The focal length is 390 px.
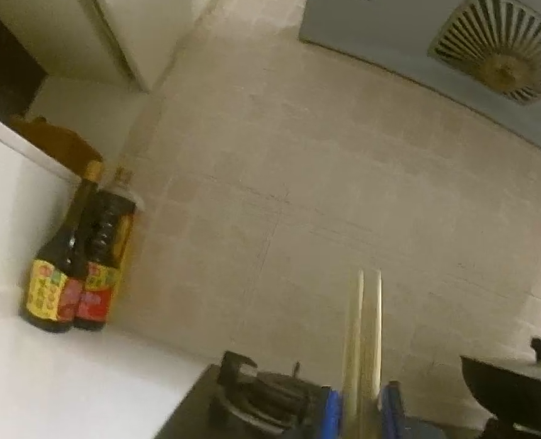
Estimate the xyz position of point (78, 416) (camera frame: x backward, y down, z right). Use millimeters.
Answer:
(-300, 167, -193)

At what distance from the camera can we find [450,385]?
753mm

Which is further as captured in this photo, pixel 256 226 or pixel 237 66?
pixel 237 66

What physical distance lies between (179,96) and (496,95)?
0.761 meters

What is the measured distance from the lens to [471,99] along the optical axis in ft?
2.808

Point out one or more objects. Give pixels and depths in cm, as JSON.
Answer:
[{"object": "range hood", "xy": [488, 31], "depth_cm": 63.9}]

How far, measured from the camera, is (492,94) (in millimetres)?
829

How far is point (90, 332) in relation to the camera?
2.075 feet

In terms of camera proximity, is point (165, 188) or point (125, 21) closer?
point (125, 21)

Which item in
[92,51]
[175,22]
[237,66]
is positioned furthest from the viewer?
[237,66]

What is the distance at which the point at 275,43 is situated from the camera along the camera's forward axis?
2.971 ft

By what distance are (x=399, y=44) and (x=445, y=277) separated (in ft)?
1.855

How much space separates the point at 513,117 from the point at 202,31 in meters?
0.823

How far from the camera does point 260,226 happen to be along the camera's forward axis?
816 mm

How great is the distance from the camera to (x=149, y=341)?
733 mm

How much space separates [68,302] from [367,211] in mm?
618

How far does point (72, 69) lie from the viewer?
813 millimetres

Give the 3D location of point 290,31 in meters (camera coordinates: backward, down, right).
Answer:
(-0.915, -0.486, 0.024)
